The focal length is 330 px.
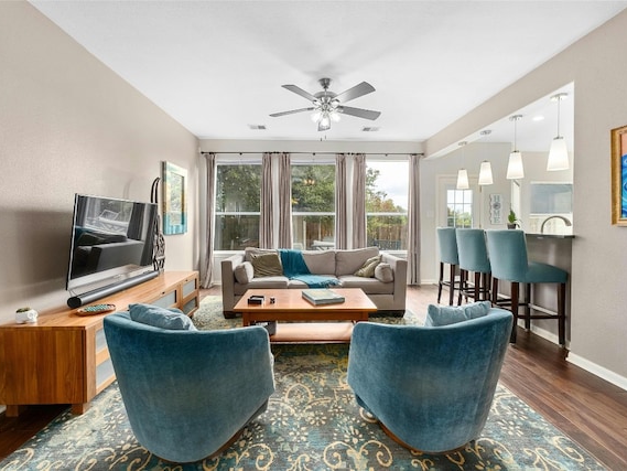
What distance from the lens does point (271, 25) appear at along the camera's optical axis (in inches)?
97.6

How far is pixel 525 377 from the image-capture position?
8.31 feet

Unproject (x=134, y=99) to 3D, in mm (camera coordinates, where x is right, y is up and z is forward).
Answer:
(-2004, 1520, 3640)

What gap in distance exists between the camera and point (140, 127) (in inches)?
149

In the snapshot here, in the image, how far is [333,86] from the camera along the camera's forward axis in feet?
11.7

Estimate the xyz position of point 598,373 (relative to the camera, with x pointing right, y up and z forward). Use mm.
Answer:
(2179, -1053, 2559)

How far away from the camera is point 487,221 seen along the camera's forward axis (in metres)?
6.21

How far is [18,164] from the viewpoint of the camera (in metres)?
2.12

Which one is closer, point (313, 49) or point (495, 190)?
point (313, 49)

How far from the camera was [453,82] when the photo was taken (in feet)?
11.5

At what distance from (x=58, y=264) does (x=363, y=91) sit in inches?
114

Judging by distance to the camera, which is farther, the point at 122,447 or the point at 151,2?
the point at 151,2

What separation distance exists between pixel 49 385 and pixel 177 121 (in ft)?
12.9

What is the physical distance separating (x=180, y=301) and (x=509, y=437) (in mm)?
3142

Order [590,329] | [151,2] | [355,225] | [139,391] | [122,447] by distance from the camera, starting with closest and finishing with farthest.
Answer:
[139,391] → [122,447] → [151,2] → [590,329] → [355,225]

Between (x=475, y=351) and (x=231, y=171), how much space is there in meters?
5.32

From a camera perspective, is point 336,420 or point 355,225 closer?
point 336,420

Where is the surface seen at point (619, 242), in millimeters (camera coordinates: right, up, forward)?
(2217, -48, 2429)

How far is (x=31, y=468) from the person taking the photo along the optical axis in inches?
61.4

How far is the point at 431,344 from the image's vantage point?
1408 millimetres

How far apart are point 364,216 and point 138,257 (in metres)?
3.76

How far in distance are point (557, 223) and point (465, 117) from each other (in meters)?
3.71

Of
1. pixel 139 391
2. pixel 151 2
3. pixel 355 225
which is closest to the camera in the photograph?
pixel 139 391
